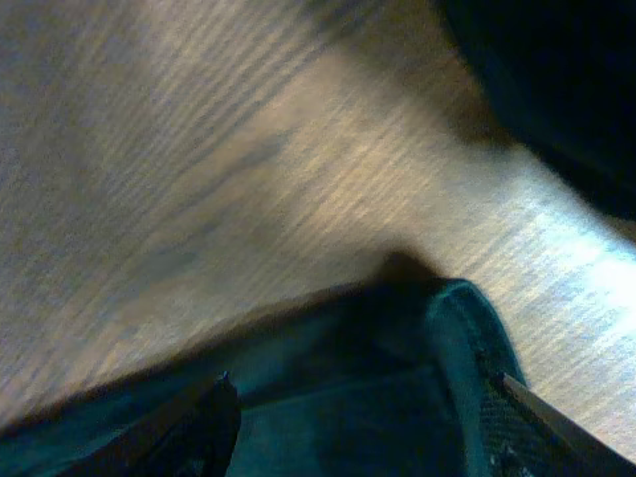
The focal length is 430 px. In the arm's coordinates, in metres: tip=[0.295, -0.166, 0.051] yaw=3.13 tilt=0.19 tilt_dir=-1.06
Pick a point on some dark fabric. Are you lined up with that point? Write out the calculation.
Dark fabric: at (634, 85)
Where the gripper would land: (375, 291)
Gap right in the picture ≈ 0.042 m
Gap up in the picture ≈ 0.063 m
Picture right, in the arm's axes = (cos(yaw), sin(yaw)) = (cos(3.13), sin(3.13)) = (-1.000, 0.012)
Picture up, in the arm's axes = (-sin(yaw), cos(yaw)) = (-0.012, -1.000)
Move = gap right · picture right + gap up · picture up = 0.042 · (-1.000, 0.012) + 0.063 · (-0.012, -1.000) = (-0.043, -0.062) m
Goal = tip + move = (0.295, -0.166) + (-0.043, -0.062) = (0.252, -0.228) m
Distance to move = √((-0.043)² + (-0.062)²) = 0.075 m
Lined up (within 0.02 m)? 0.075 ≥ 0.02, so no
